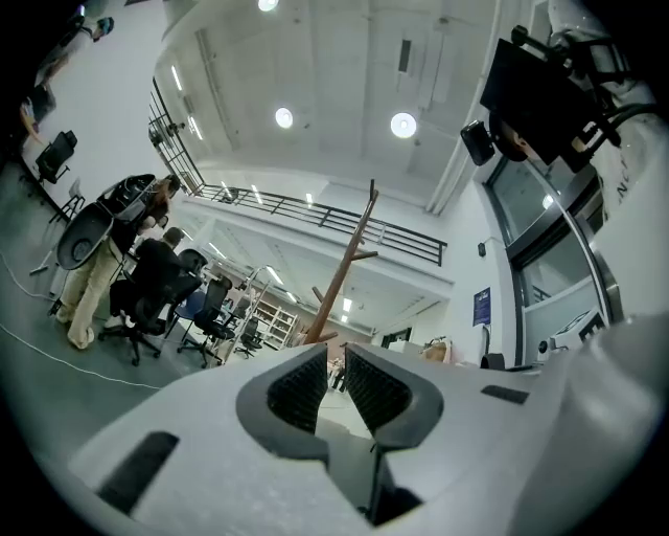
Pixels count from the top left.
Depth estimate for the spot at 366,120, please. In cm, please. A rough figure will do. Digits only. 292
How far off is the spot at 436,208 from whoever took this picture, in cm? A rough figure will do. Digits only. 355
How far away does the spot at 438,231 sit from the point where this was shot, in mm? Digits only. 3329
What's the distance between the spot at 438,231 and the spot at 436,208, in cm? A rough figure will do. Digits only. 72
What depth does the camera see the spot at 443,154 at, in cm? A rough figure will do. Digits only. 279
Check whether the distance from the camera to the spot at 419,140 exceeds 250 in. no
